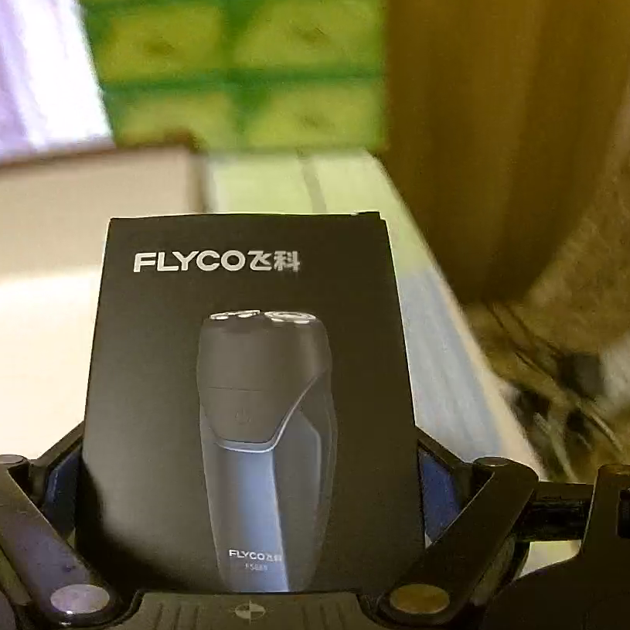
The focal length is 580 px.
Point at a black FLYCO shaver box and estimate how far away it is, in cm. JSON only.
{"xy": [252, 451], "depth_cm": 11.2}
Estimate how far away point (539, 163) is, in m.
0.750
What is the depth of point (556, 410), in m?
0.590
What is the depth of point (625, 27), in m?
0.599
